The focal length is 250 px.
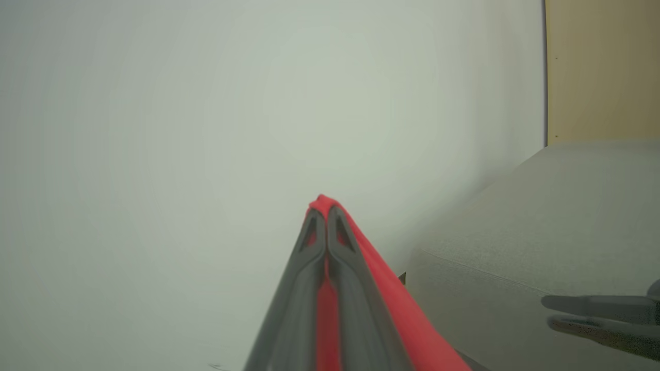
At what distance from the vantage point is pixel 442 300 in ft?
1.840

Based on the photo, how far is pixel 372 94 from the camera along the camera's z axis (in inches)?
31.62

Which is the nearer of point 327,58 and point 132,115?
point 132,115

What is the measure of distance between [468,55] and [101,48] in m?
1.211

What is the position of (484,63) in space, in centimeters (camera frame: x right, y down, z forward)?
(68.8, -59.8, 110.5)

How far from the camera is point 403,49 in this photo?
2.766 ft

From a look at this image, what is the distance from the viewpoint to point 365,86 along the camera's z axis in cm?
78.5

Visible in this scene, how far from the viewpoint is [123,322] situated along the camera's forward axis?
510 millimetres

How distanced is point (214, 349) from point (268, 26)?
81.4cm

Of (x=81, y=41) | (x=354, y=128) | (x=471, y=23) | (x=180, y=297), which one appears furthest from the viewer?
(x=471, y=23)

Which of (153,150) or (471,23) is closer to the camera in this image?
(153,150)

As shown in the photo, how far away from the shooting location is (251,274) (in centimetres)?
65.9

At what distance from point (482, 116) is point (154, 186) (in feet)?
4.205

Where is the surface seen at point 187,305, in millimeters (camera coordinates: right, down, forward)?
(-338, 260, 580)

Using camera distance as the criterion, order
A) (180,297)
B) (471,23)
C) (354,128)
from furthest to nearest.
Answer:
1. (471,23)
2. (354,128)
3. (180,297)

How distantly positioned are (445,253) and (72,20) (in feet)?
2.922

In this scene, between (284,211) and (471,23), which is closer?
(284,211)

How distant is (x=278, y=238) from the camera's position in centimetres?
69.5

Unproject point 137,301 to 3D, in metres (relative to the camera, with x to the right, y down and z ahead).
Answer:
(-0.417, 0.228, 0.523)

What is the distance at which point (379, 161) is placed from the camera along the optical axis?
865 mm

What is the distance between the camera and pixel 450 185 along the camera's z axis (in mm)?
1093

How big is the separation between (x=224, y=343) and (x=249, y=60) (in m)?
0.710

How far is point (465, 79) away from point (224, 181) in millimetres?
1043
